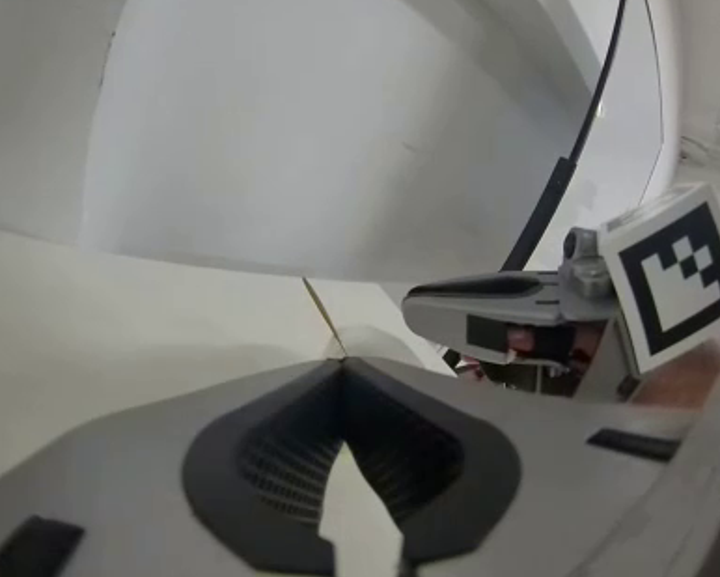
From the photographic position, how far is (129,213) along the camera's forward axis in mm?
407

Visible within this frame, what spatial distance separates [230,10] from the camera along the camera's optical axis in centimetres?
27.7

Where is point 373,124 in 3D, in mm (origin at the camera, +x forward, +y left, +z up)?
(534, -38, 347)

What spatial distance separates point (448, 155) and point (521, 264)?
350 mm

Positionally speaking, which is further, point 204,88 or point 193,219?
point 193,219

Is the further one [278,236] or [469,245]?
[469,245]

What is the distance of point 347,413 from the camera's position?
111mm

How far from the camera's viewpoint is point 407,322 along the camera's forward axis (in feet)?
0.683

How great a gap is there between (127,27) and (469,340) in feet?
1.924

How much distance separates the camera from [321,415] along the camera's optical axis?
101 mm

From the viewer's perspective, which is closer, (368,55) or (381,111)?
(368,55)

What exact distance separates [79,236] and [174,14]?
14.51 inches

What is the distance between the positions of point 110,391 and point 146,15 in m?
0.512

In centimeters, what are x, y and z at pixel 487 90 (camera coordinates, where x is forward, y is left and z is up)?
(61.8, -36.7, 51.2)

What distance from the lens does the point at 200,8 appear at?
25.4 centimetres

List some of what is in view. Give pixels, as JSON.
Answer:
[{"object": "spoon", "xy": [321, 316]}]

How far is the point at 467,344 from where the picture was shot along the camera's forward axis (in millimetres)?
177

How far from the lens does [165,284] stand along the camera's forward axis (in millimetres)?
312
